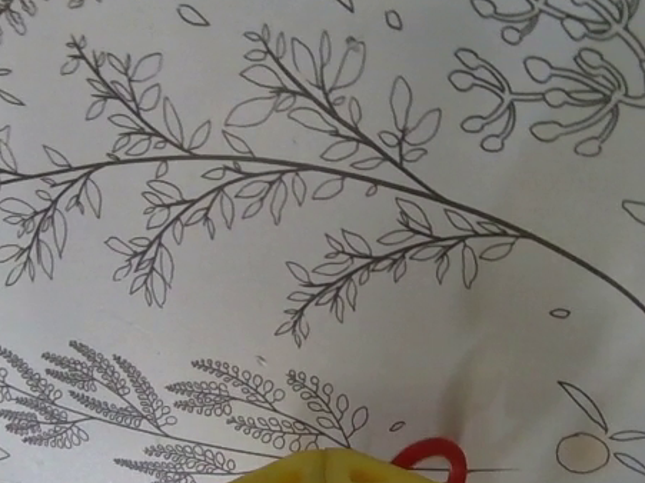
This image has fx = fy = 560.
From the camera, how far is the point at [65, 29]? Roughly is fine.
~0.10 meters.
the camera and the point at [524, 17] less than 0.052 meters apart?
No.
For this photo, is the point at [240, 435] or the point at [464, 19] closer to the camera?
The point at [464, 19].
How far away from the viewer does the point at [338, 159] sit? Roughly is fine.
~0.09 meters.
